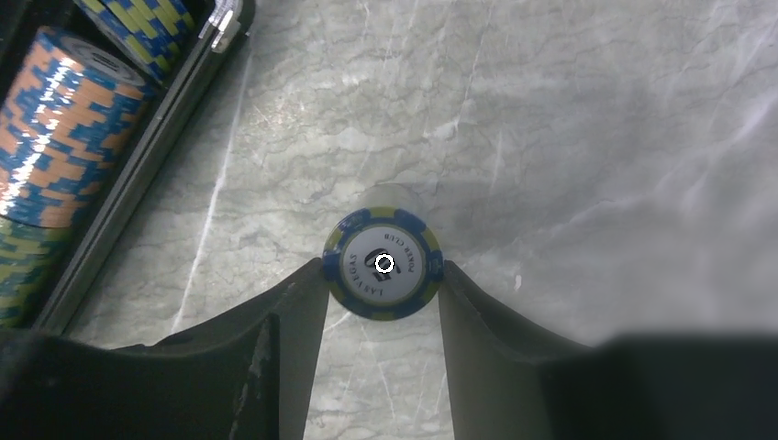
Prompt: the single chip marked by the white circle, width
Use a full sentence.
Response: The physical width of the single chip marked by the white circle comes out to 38 mm.

